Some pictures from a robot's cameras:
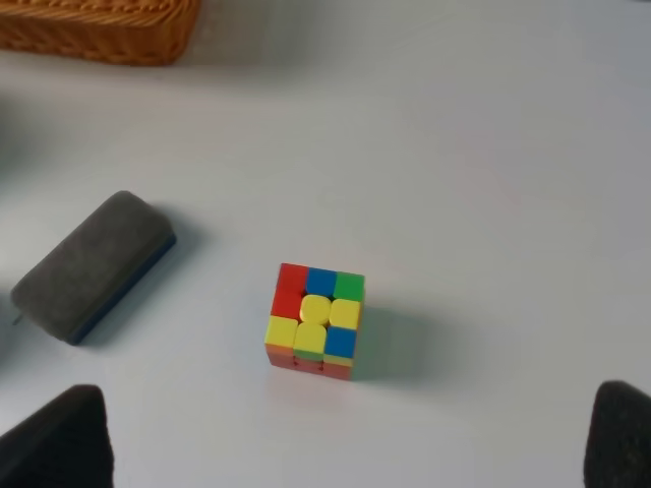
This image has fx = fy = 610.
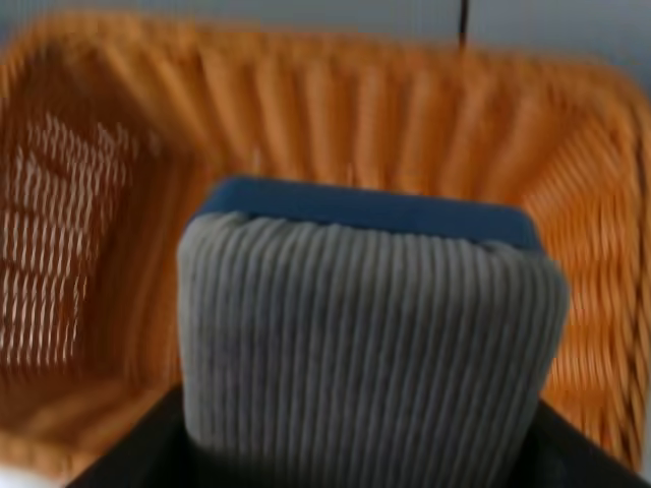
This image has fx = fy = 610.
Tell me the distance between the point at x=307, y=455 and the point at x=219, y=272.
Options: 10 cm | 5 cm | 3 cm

3 cm

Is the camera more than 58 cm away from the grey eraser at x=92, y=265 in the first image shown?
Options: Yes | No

No

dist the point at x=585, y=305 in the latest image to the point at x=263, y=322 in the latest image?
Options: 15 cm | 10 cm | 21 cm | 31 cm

21 cm

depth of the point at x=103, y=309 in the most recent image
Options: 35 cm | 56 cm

35 cm

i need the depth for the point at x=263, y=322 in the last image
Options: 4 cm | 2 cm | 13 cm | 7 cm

7 cm

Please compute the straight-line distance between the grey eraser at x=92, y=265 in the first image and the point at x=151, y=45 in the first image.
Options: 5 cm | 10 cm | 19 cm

19 cm

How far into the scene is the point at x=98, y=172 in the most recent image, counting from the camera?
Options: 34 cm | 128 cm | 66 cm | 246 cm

34 cm

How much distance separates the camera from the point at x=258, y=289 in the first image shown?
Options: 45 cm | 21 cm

45 cm

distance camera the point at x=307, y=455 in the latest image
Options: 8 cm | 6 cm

8 cm

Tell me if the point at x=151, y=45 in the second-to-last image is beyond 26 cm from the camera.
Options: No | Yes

Yes

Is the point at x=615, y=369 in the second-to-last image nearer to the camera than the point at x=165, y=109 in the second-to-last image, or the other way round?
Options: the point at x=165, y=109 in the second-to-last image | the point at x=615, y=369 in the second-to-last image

the point at x=615, y=369 in the second-to-last image

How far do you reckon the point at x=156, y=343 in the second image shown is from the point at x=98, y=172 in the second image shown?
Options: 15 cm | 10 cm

10 cm

